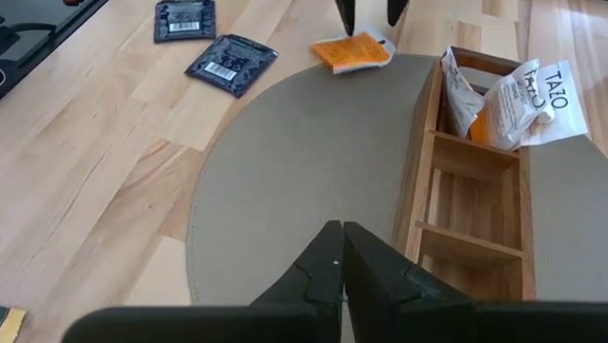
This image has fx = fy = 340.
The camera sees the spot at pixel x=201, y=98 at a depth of 32.8 centimeters.
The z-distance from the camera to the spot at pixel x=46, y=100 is 31.7 centimeters.
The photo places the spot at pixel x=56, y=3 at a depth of 38.9 centimeters.
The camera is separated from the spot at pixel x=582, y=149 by 31.6 centimeters.
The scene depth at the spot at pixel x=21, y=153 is 28.6 centimeters.
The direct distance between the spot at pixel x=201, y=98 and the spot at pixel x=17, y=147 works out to 15.5 centimeters.
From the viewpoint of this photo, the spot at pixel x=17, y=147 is 29.0 centimeters away.
